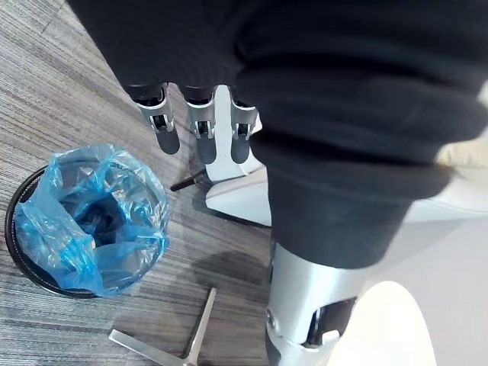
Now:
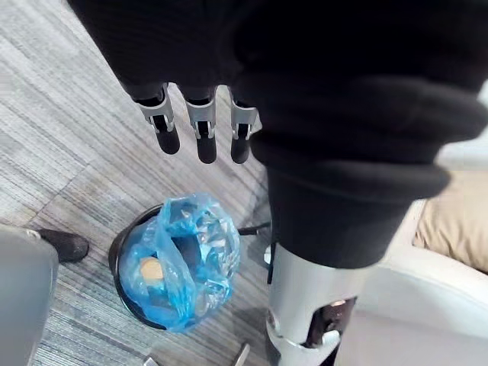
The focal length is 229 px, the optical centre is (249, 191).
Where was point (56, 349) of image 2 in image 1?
[1, 353]
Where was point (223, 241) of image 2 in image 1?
[144, 192]
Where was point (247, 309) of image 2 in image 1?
[205, 257]
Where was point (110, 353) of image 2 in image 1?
[66, 339]
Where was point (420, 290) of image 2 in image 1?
hidden
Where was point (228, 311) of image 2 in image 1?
[185, 264]
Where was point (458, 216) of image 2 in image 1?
hidden
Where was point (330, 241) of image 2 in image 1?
on the gripper
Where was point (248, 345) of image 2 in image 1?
[213, 289]
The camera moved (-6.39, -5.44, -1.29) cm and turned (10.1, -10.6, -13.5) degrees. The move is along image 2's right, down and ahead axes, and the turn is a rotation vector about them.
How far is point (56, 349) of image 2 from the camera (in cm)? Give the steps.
In image 1: (1, 353)
Lens distortion: too large to triangulate
Depth by eye: about 49.6 cm
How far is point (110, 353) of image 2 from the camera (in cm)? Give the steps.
In image 1: (66, 339)
Lens distortion: small
With the camera's turn undone = (66, 339) rotated by (-10.1, 10.6, 13.5) degrees = (80, 333)
Disparity in x = 80 - 110 = -30 px
Pixels from centre = 80 - 249 = -169 px
Depth = (focal length * move right - pixels from centre * move ahead) / disparity = (229 * (-6.39) - (-169) * (-1.29)) / (-30) = (-1463.31 - 218.01) / (-30) = -1681.32 / (-30) = 56.0 cm
